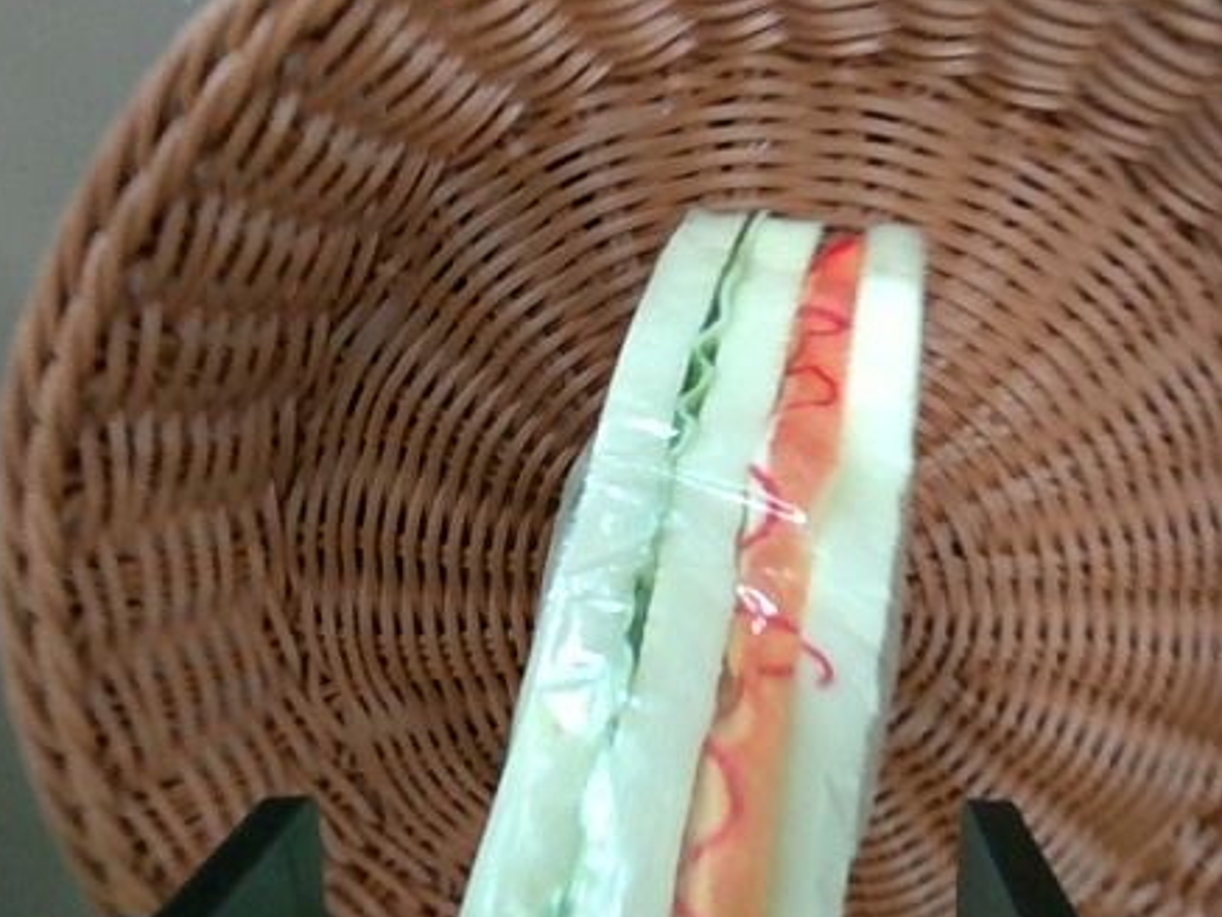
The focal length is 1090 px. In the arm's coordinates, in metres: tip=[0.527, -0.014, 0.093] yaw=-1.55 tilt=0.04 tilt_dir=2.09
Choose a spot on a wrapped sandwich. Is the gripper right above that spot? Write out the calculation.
Wrapped sandwich: at (708, 708)
Where the gripper would land: (648, 817)
Offset right in the picture ~ 0.010 m
Offset up in the picture ~ 0.023 m
Picture right, in the arm's axes = (cos(yaw), sin(yaw)) = (cos(-1.55), sin(-1.55)) = (0.021, -1.000)
Picture up, in the arm's axes = (-sin(yaw), cos(yaw)) = (1.000, 0.021)
Move = offset right * picture right + offset up * picture up = 0.010 * (0.021, -1.000) + 0.023 * (1.000, 0.021) = (0.023, -0.010) m
New position = tip + move = (0.527, -0.014) + (0.023, -0.010) = (0.550, -0.024) m
Length of the move = sqrt(0.023**2 + (-0.010)**2) = 0.025 m
Lined up (within 0.02 m)? 0.025 >= 0.02, so no
